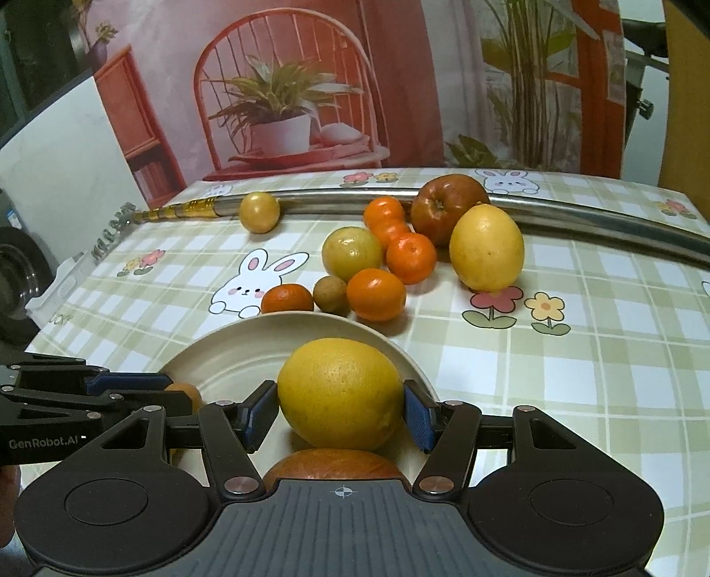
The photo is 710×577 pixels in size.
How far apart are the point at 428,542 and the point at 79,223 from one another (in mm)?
1644

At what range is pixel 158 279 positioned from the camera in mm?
348

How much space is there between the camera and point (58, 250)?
1.12 metres

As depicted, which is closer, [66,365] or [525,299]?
[66,365]

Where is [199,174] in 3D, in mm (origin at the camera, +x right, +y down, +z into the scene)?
(-371, -358, 761)

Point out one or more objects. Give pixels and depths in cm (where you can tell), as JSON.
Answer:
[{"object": "reddish fruit", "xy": [333, 464]}, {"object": "cream plate", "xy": [231, 355], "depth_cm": 22.0}, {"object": "large yellow citrus", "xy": [341, 393], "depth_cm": 11.9}]

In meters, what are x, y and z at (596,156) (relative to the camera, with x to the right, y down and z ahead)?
(0.499, -0.304, 0.454)

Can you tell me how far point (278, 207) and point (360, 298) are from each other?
7.37 inches

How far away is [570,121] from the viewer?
1.421 feet

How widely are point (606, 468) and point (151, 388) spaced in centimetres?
22.0

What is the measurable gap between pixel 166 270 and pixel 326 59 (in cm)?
48.5

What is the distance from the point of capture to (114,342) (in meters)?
0.28

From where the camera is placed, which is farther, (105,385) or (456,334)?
(456,334)

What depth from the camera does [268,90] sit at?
56.7 cm

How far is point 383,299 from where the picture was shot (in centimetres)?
21.4

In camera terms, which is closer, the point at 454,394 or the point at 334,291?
the point at 454,394

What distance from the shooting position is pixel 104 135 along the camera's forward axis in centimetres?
94.5

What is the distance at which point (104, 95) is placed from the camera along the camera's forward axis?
60.4 cm
